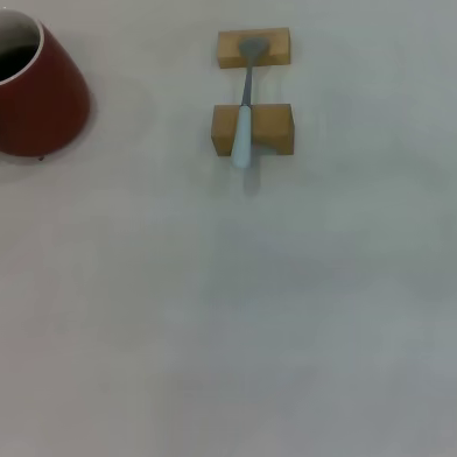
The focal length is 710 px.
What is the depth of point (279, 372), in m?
0.477
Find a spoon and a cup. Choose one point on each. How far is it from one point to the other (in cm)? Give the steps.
Spoon: at (244, 102), depth ~ 57.8 cm
Cup: at (23, 95), depth ~ 51.5 cm
Offset in the image plane ~ 15.1 cm
Depth offset = 57.8 - 51.5 = 6.3 cm
Total distance = sqrt(offset in the image plane**2 + depth offset**2) = sqrt(15.1**2 + 6.3**2) = 16.4 cm
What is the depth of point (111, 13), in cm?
65.2
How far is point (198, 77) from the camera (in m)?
0.610
